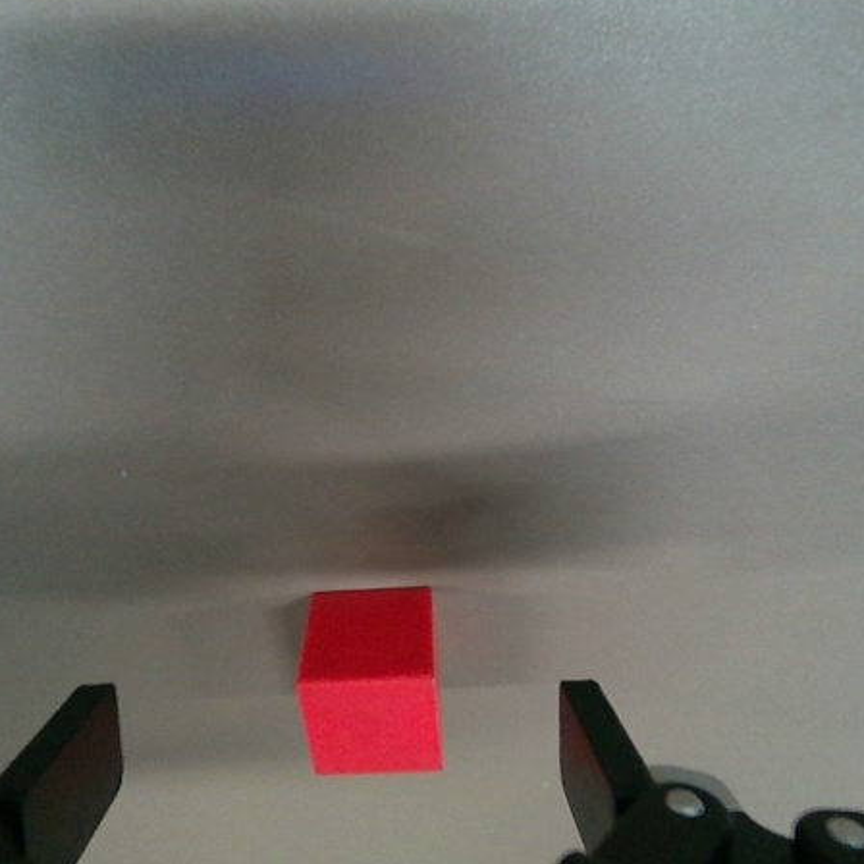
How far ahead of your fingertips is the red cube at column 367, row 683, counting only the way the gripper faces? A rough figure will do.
0.02 metres
